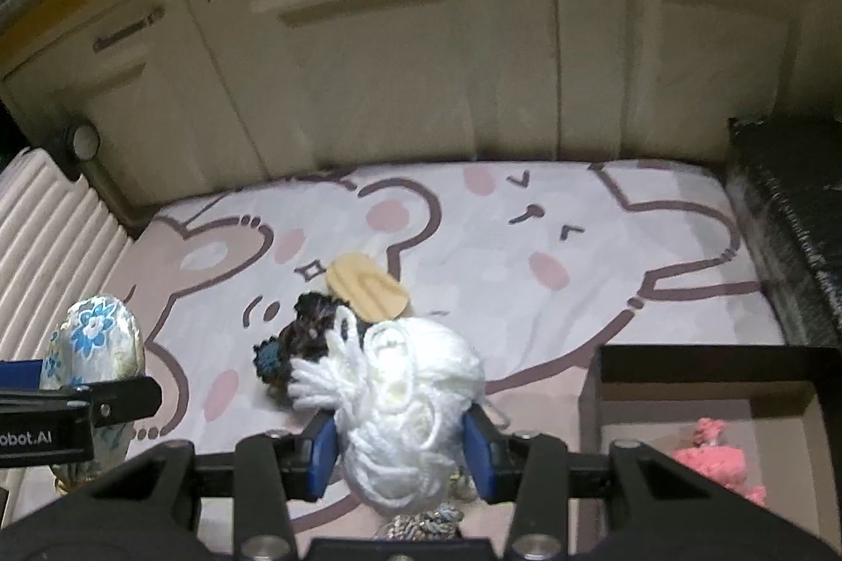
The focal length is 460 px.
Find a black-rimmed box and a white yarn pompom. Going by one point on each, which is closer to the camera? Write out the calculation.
Black-rimmed box: at (787, 407), depth ~ 25.8 cm
White yarn pompom: at (400, 395), depth ~ 12.6 cm
Comparison: 12.6 < 25.8
Closer: white yarn pompom
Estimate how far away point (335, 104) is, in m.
0.459
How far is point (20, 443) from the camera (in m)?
0.097
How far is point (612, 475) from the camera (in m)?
0.080
